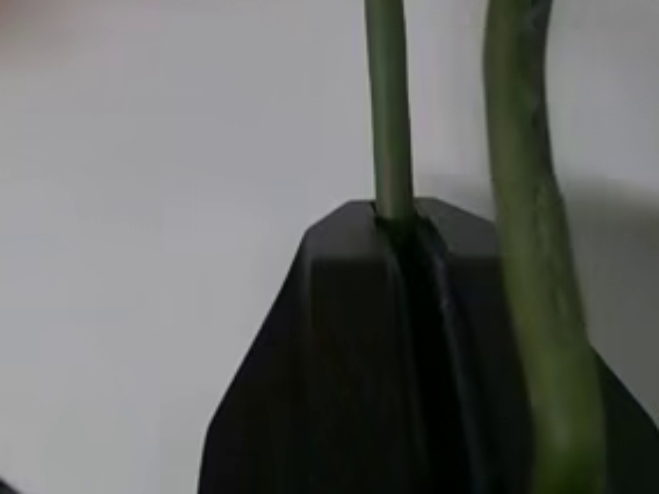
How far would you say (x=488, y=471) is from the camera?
0.063 meters

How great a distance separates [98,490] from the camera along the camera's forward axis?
0.444 feet

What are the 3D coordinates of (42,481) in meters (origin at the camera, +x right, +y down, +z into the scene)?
(-0.043, 0.035, 0.140)

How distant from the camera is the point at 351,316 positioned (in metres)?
0.070

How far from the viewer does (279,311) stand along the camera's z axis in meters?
0.074

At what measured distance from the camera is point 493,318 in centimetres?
6.9

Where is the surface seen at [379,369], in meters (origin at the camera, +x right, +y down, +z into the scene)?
(0.004, 0.009, 0.067)

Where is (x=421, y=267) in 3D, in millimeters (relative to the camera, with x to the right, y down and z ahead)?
(8, 2, 78)

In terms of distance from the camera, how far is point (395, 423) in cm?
6.4

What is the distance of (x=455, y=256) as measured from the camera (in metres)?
0.074

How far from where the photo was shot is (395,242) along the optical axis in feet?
0.272

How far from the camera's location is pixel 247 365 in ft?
0.233
